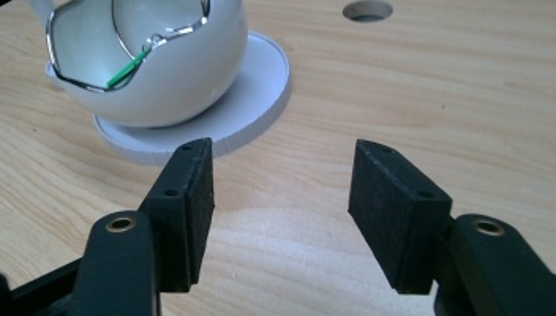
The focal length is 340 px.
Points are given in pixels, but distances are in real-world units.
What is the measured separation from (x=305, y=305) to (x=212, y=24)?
0.524 ft

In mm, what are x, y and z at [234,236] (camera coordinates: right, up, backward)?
(-26, -46, -201)

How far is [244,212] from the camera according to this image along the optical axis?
0.211m

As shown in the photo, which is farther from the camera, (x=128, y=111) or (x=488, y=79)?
(x=488, y=79)

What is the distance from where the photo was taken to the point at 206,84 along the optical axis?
0.211 m

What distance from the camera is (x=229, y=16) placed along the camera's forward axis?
0.673 feet

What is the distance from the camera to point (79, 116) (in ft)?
0.968

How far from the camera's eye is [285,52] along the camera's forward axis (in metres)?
0.324

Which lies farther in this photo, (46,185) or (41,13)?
(41,13)

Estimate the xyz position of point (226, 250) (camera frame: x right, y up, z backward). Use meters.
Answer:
(-0.030, -0.053, -0.196)

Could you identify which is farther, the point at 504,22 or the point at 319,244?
the point at 504,22

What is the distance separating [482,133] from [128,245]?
0.239m

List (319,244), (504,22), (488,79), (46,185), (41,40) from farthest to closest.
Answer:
(41,40) > (504,22) > (488,79) > (46,185) > (319,244)

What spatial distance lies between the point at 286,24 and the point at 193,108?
18.5cm

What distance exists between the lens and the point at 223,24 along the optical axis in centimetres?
20.1

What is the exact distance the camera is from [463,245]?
2.67 inches

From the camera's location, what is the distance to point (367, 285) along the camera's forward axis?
0.578 feet

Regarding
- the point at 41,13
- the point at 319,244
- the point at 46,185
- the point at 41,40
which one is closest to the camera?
the point at 319,244

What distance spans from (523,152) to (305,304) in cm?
16.4

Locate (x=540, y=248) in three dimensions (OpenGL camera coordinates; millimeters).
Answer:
(131, -45, -180)

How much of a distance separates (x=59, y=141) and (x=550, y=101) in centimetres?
37.2

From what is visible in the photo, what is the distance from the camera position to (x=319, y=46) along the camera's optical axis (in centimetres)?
32.4

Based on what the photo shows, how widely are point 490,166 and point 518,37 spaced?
155 millimetres
